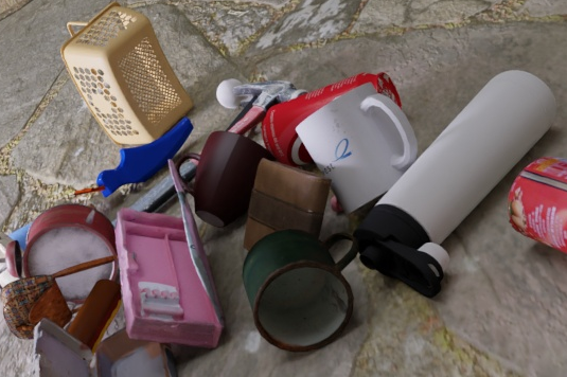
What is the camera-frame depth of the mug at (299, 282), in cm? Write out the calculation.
Edges: (297, 229), (297, 352)
True size across the line of sight: about 10.6 cm
Size in the image = 352 - 229 = 123 px
Focal length: about 970 px
Depth = focal length * true size / size in the image = 970 * 10.6 / 123 = 83.6 cm
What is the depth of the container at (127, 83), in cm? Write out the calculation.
Edges: (93, 17), (158, 138)
True size across the line of sight: about 20.5 cm
Size in the image = sqrt((158 - 93)^2 + (138 - 17)^2) = 137 px
Depth = focal length * true size / size in the image = 970 * 20.5 / 137 = 145.1 cm
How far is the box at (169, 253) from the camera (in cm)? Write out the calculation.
Edges: (169, 160), (216, 347)
True size across the line of sight: about 19.5 cm
Size in the image = sqrt((216 - 169)^2 + (347 - 160)^2) = 193 px
Depth = focal length * true size / size in the image = 970 * 19.5 / 193 = 98.0 cm
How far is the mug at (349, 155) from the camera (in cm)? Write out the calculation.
Edges: (335, 98), (389, 189)
True size across the line of sight: about 10.0 cm
Size in the image = sqrt((389 - 335)^2 + (189 - 98)^2) = 106 px
Depth = focal length * true size / size in the image = 970 * 10.0 / 106 = 91.5 cm
